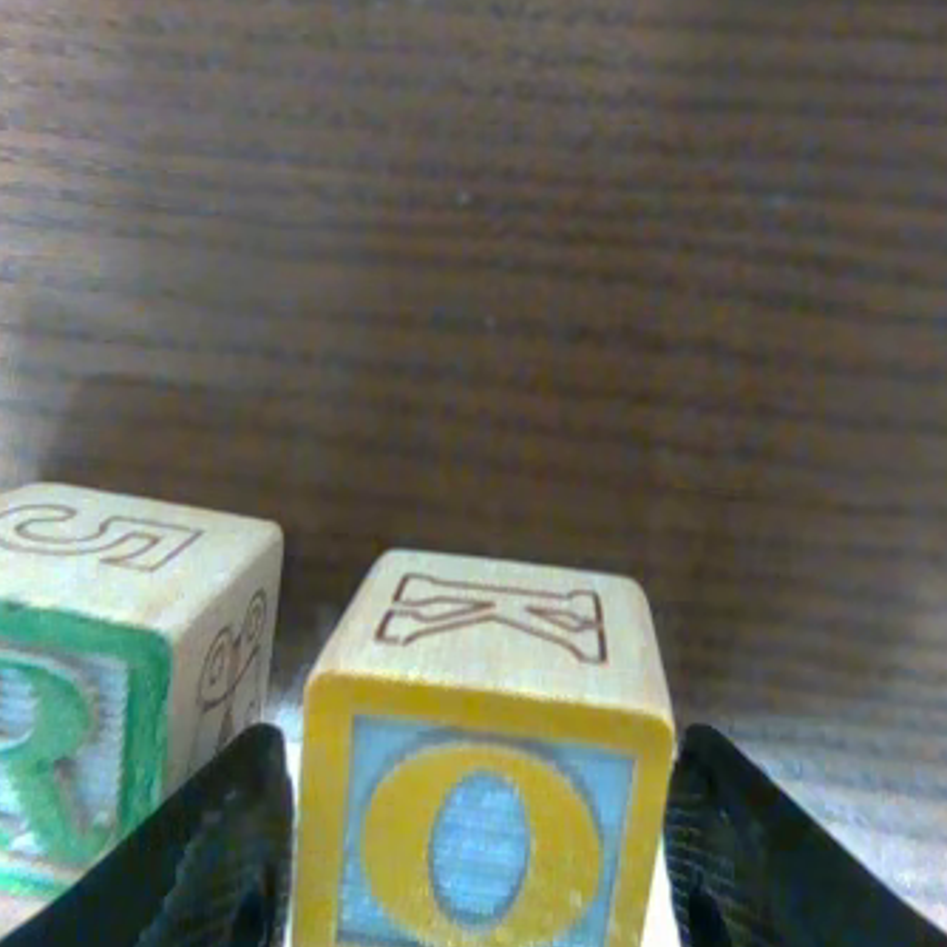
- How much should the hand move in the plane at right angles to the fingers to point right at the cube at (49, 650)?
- Left by 3.3 cm and up by 2.5 cm.
